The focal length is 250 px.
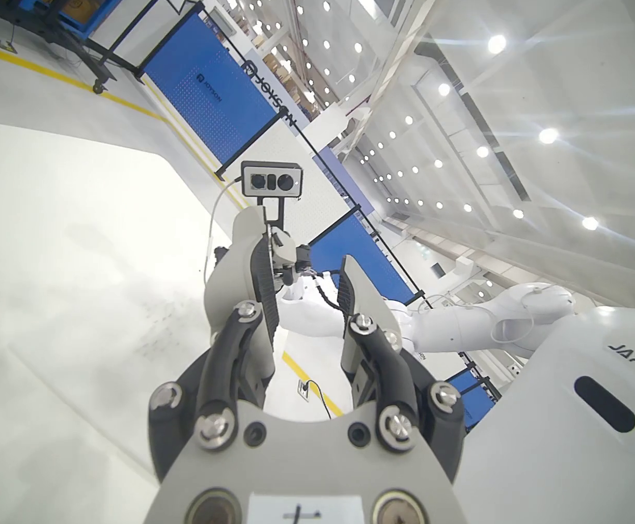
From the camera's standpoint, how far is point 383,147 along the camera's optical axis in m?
6.646

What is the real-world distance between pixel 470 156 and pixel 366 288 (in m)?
6.180

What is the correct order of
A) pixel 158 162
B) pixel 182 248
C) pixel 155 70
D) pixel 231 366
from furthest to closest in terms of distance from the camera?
1. pixel 155 70
2. pixel 158 162
3. pixel 182 248
4. pixel 231 366

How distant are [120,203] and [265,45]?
775.2 centimetres

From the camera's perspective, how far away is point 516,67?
3.186 meters

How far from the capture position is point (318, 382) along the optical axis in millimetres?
2261

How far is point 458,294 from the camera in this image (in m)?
6.071

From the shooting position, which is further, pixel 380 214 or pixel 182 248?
pixel 380 214

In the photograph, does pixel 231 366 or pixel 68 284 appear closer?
pixel 231 366

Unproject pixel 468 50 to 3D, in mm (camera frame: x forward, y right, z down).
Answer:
(3574, 2302, -3213)

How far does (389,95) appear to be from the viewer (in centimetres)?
553.6

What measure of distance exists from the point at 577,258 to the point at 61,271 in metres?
6.574

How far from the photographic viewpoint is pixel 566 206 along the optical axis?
403.2 cm

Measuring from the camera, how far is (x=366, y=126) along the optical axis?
657.6 centimetres

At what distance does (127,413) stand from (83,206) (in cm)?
30.1

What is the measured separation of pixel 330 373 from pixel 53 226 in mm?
2619

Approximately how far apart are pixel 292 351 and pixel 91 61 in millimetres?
2918

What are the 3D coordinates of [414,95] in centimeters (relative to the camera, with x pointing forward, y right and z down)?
(501.6, 200.1, -342.9)

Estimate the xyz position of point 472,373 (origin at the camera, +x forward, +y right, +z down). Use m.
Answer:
(3.840, 2.438, 1.759)

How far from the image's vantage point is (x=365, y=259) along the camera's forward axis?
3333 millimetres

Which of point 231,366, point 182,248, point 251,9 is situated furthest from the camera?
point 251,9

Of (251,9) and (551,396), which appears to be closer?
(551,396)

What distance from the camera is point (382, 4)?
410.5 centimetres
